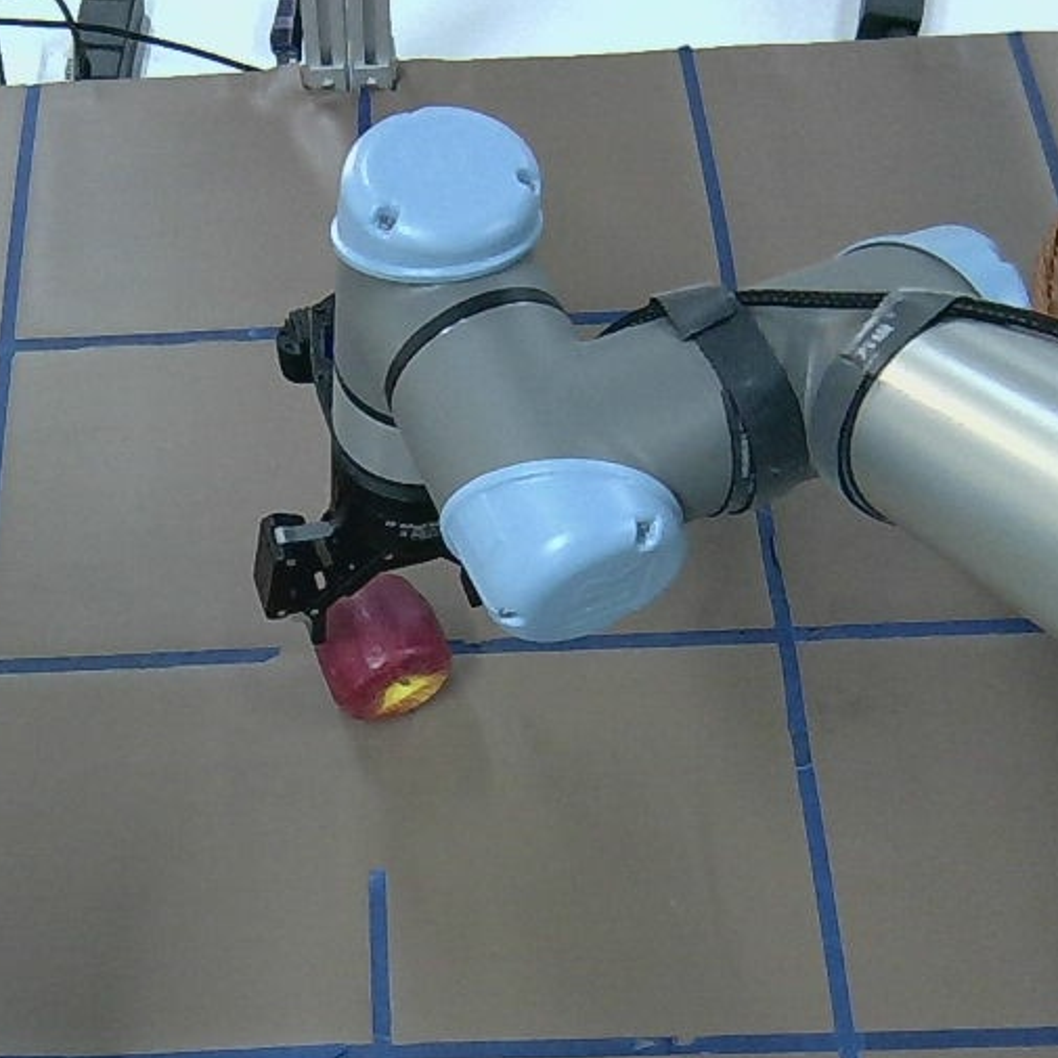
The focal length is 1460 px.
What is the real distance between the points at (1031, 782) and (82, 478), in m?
0.601
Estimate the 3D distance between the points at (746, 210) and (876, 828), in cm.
44.1
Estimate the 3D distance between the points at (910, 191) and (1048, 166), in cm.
9.8
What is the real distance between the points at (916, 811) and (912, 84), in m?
0.549
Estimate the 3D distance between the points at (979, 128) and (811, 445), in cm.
67.3
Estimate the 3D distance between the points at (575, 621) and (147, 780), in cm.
39.9
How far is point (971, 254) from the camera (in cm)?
50.5
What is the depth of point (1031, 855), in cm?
81.0
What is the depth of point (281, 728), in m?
0.867
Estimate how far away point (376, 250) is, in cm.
52.8
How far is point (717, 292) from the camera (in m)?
0.503
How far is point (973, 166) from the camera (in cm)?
100.6
